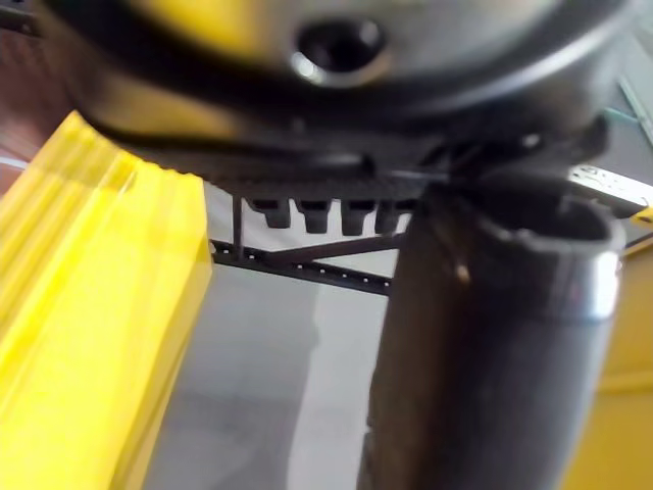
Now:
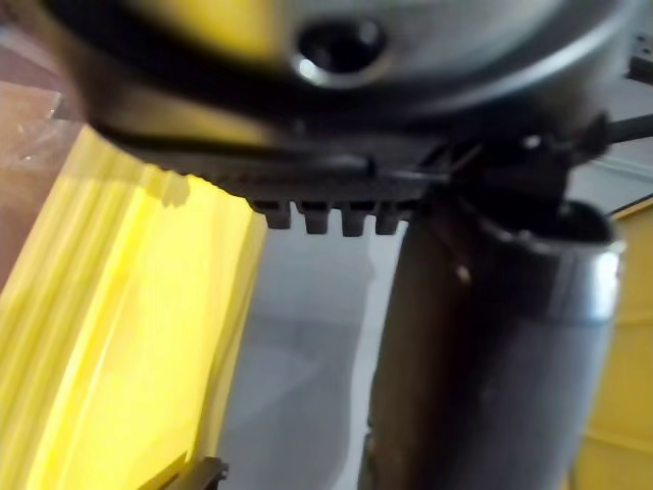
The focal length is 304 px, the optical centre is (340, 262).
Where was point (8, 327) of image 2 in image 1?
out of view
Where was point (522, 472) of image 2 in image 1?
on the gripper
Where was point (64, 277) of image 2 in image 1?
out of view
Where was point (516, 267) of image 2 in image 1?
on the gripper
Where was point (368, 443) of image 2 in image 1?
on the gripper
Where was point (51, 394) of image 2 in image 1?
out of view
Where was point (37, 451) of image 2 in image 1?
out of view
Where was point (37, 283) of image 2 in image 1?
out of view
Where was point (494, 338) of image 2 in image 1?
on the gripper
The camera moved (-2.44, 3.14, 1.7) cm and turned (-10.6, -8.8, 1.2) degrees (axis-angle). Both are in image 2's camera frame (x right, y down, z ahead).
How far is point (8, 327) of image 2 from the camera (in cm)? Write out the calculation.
Match in image 1: out of view, so can't triangulate
Depth by eye ≈ 13.8 cm
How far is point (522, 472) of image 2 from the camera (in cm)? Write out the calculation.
Match in image 1: it moves with the camera, so can't triangulate
Depth by eye ≈ 5.2 cm
